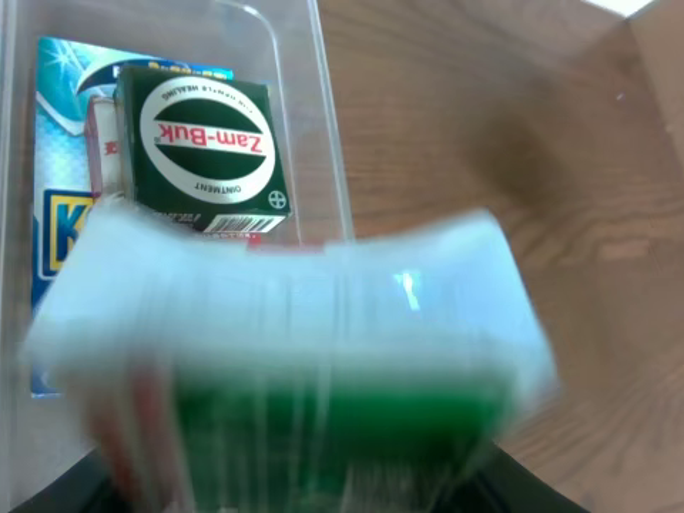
In camera coordinates, the dark green Zam-Buk box has a depth of seventeen centimetres.
To fit around the dark green Zam-Buk box, the fingers should spread six centimetres.
